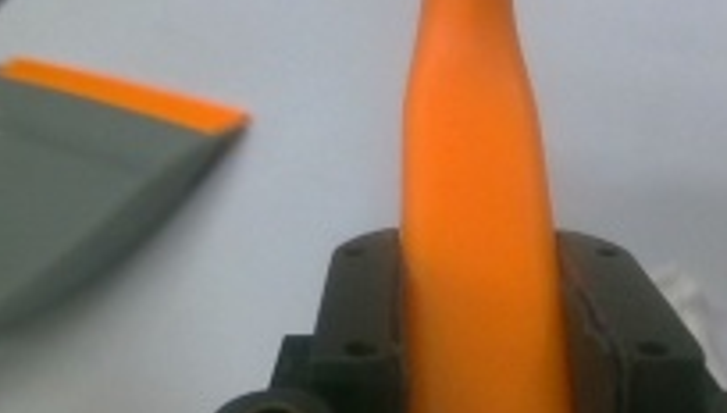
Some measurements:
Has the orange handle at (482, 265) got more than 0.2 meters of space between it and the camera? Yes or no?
No.
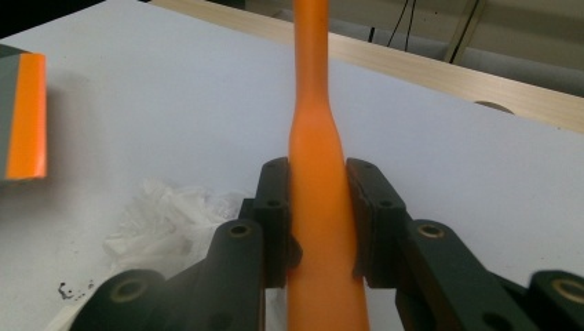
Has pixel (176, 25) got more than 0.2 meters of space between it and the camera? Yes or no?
Yes.
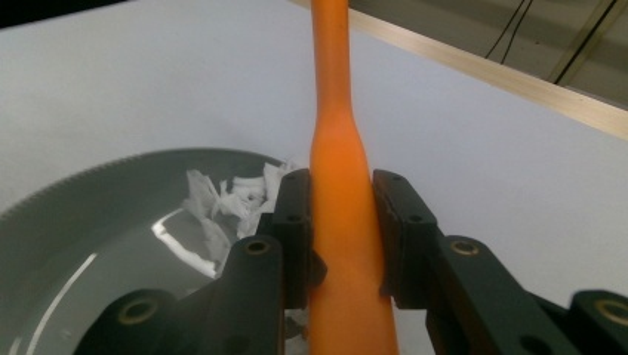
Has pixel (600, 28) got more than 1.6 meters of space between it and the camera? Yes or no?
No.
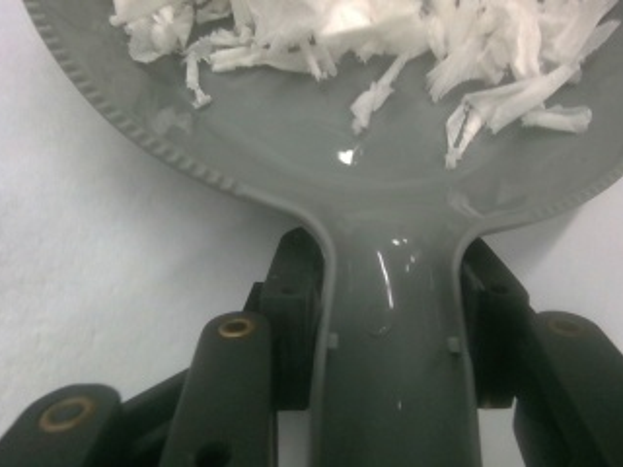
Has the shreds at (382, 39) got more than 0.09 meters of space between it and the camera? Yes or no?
Yes.
